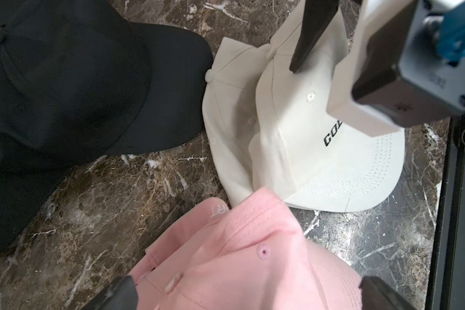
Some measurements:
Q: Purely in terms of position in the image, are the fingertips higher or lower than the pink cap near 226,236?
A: Lower.
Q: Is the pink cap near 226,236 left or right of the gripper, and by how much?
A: Left: 13 mm.
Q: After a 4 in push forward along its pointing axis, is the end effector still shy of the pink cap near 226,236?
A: Nope.
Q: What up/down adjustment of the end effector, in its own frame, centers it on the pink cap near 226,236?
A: Down: 23 mm.
